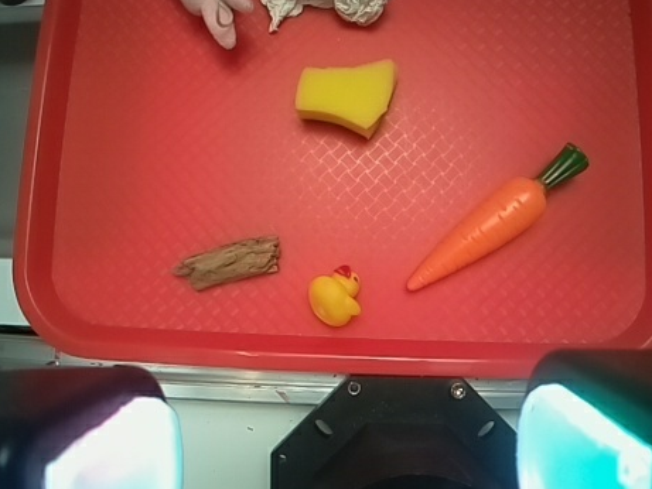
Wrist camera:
- Is a yellow rubber duck in the frame?
- Yes
